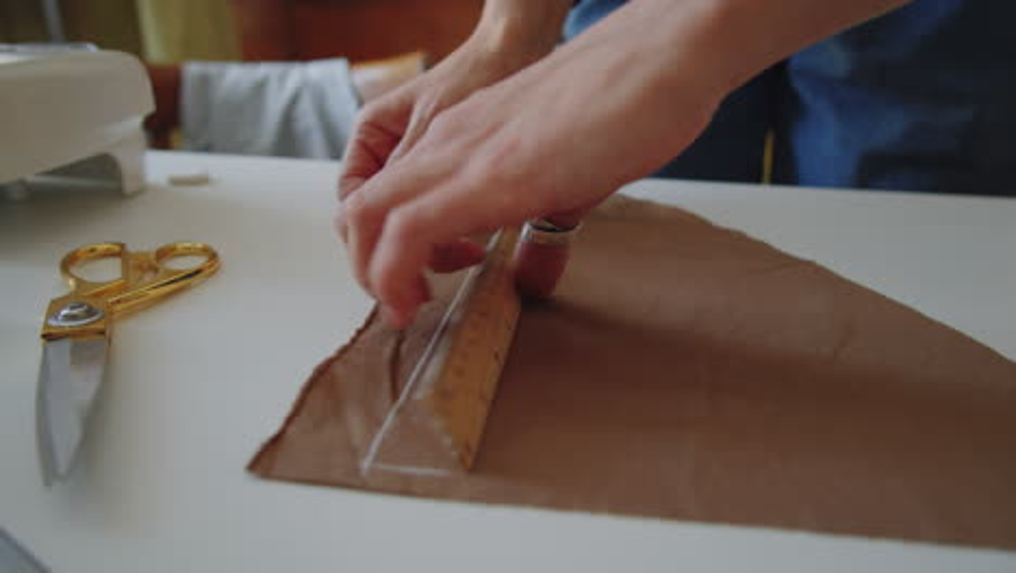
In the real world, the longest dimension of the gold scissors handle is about 13.8 cm.
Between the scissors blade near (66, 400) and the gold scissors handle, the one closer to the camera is the scissors blade.
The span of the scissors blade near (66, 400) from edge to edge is 3.4 cm.
